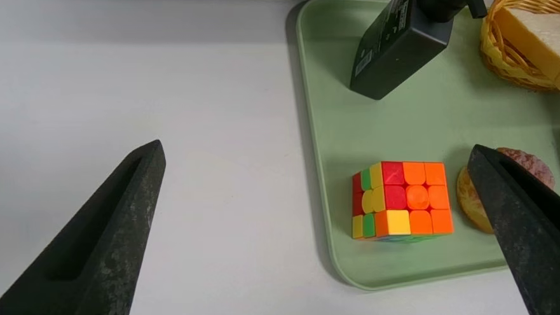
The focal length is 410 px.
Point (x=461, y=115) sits 40.4 centimetres from the camera.
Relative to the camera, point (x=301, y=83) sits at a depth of 37.2 centimetres.
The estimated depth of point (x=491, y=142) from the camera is 40.4 centimetres.
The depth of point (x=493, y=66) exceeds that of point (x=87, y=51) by 8.8 centimetres.
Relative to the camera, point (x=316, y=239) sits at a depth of 33.3 centimetres.
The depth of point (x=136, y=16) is 35.1 centimetres.
